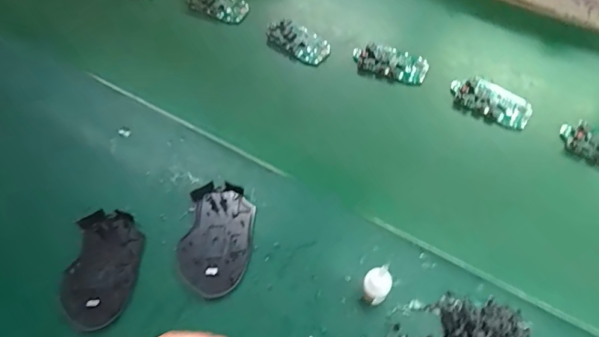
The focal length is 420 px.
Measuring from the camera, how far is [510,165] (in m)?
0.47

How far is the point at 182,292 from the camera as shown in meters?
0.42

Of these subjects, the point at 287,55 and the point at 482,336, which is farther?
the point at 287,55

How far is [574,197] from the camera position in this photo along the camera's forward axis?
450mm

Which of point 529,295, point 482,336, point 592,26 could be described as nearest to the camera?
point 482,336

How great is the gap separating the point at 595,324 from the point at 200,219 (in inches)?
16.09

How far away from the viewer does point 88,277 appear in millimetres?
434

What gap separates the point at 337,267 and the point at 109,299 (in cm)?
22.8

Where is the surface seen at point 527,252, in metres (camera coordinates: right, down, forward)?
(0.243, 0.090, 0.433)

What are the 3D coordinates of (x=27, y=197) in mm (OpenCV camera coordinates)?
(-350, 36, 561)

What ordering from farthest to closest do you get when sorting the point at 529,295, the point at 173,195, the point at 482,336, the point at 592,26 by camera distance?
the point at 592,26 → the point at 173,195 → the point at 529,295 → the point at 482,336

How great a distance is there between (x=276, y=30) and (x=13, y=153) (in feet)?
1.22

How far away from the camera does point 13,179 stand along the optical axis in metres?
0.53

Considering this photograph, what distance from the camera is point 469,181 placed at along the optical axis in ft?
1.55

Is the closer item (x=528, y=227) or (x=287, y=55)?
(x=528, y=227)

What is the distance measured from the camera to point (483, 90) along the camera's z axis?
1.657ft

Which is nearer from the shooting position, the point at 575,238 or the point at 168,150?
the point at 575,238

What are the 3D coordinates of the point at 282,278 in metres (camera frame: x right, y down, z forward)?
(-0.017, 0.112, 0.428)

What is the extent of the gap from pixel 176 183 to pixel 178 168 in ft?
0.06

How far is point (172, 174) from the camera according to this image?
1.611ft

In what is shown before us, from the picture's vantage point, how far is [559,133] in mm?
483

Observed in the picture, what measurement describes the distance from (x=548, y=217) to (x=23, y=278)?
2.393ft

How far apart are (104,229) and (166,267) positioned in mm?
80
